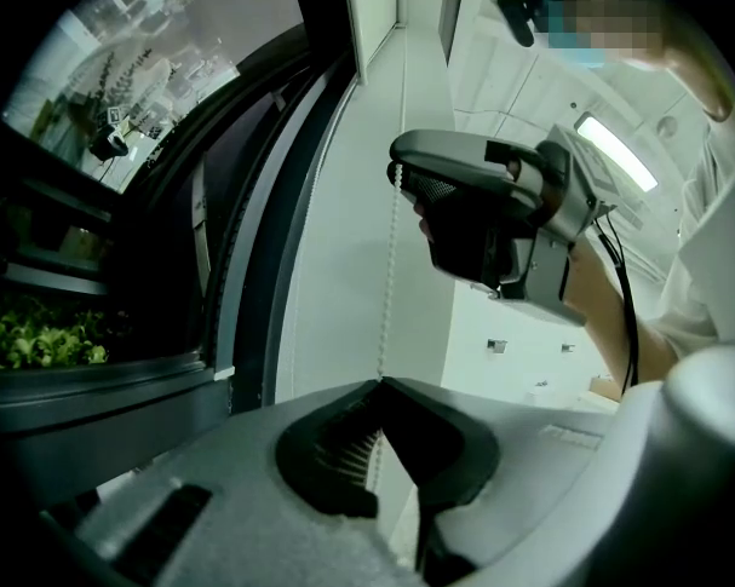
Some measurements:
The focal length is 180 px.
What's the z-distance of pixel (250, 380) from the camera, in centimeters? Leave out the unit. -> 20.3
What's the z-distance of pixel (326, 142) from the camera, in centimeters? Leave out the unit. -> 24.8
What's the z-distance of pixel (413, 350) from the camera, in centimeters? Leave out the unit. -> 22.4
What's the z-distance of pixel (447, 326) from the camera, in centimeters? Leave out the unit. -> 22.3
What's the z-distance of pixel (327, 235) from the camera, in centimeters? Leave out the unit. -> 25.3
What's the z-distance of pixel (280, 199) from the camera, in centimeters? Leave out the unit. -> 22.6
